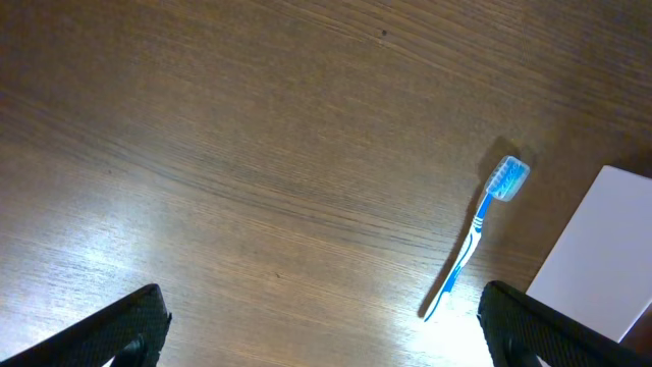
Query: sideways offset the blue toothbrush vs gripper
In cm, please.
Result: 15.4 cm to the right
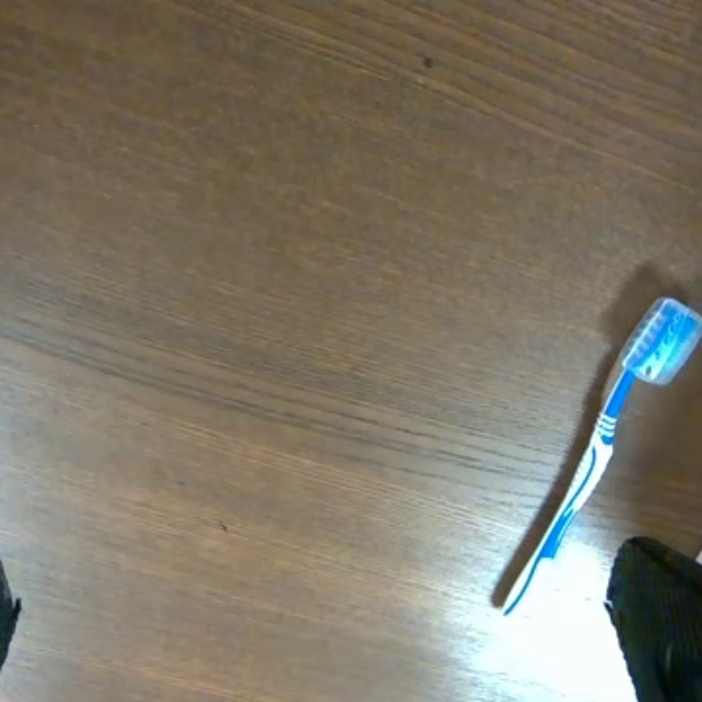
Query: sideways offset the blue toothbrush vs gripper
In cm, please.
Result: 15.3 cm to the right
